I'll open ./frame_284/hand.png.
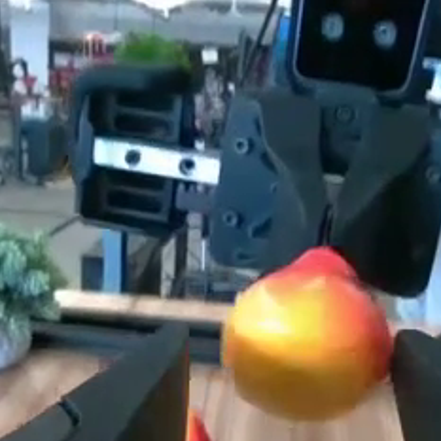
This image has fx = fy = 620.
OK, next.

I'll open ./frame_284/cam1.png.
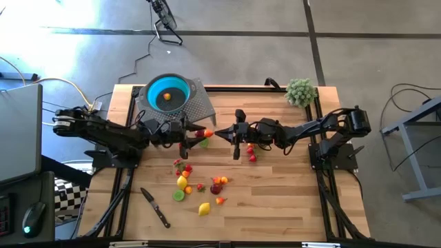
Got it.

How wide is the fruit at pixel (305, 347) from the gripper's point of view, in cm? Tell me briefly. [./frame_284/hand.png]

Probably around 3.1cm.

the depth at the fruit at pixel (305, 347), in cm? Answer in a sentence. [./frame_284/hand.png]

I'd estimate 11.0cm.

